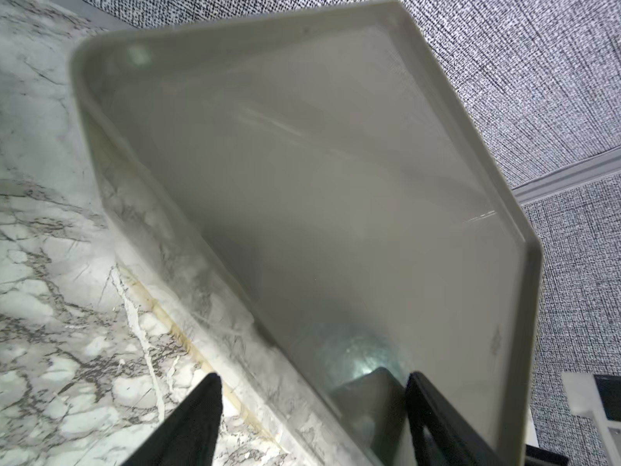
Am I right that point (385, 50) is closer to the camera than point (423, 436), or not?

No

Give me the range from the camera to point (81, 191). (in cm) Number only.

22.0

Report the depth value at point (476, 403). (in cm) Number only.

12.2

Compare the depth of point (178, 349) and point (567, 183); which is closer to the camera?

point (178, 349)

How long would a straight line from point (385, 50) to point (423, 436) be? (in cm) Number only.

17.2

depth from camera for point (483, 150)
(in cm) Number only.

18.6

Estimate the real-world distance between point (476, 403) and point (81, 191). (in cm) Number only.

31.2

